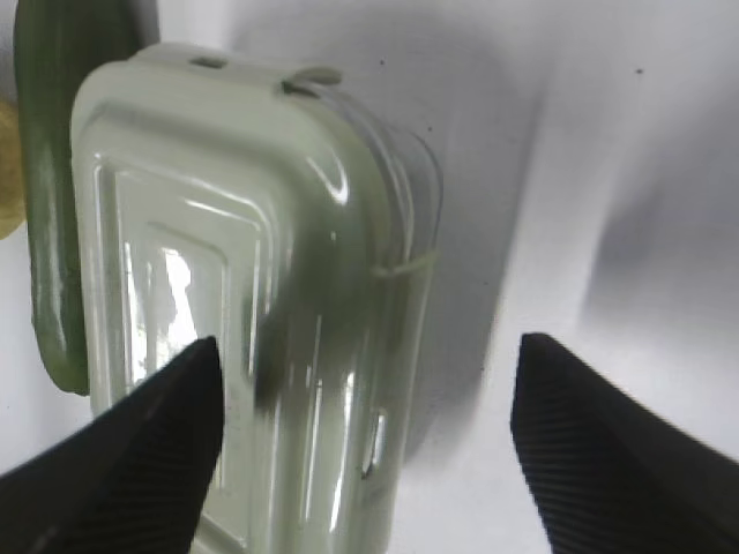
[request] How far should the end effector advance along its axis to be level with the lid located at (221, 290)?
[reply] 1.6 centimetres
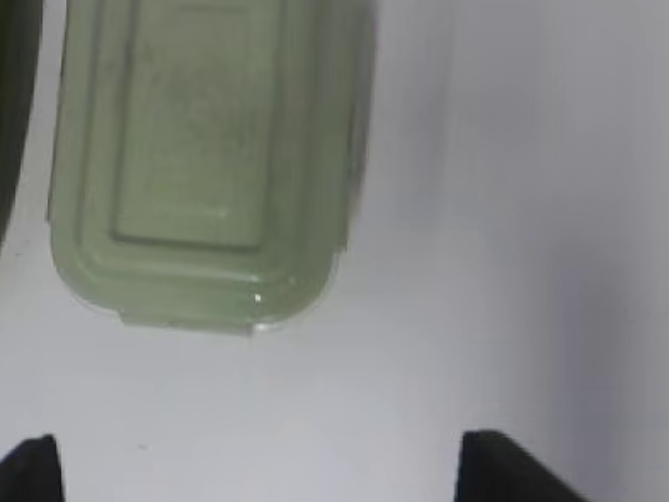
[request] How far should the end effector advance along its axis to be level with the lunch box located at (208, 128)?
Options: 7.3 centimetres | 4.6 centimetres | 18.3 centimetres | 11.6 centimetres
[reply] 18.3 centimetres
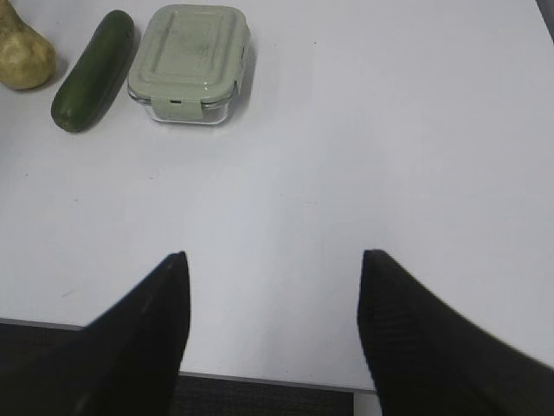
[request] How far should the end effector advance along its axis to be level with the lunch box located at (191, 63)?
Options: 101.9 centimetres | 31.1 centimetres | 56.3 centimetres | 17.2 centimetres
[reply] 31.1 centimetres
